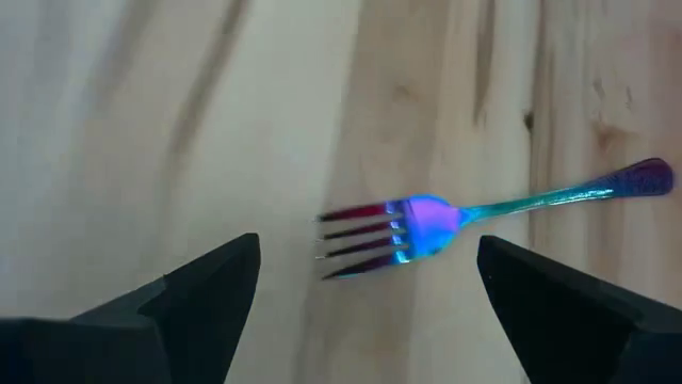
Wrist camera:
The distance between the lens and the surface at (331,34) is 15.5 cm.
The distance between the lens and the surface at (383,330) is 13.2 cm.
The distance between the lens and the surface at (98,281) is 11.4 cm.
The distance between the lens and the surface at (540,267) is 8.2 cm.
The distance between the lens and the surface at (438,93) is 16.3 cm.
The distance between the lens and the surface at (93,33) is 13.0 cm.
